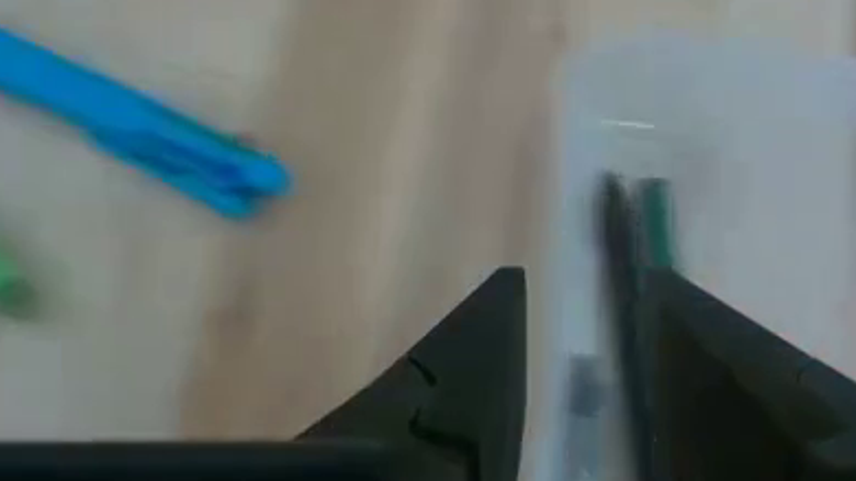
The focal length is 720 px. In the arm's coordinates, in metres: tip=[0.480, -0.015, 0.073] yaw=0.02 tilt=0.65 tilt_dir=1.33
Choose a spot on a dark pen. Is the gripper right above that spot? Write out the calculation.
Dark pen: at (631, 240)
Where the gripper would land: (495, 329)
Gap right in the picture ≈ 0.038 m
Gap up in the picture ≈ 0.025 m
Picture right, in the arm's axes = (cos(yaw), sin(yaw)) = (cos(0.02), sin(0.02)) = (1.000, 0.020)
Picture up, in the arm's axes = (-sin(yaw), cos(yaw)) = (-0.020, 1.000)
Move = gap right · picture right + gap up · picture up = 0.038 · (1.000, 0.020) + 0.025 · (-0.020, 1.000) = (0.037, 0.026) m
Target = tip + move = (0.480, -0.015) + (0.037, 0.026) = (0.517, 0.011) m
Length of the move = √(0.037² + 0.026²) = 0.045 m
Lined up (within 0.02 m)? 0.045 ≥ 0.02, so no
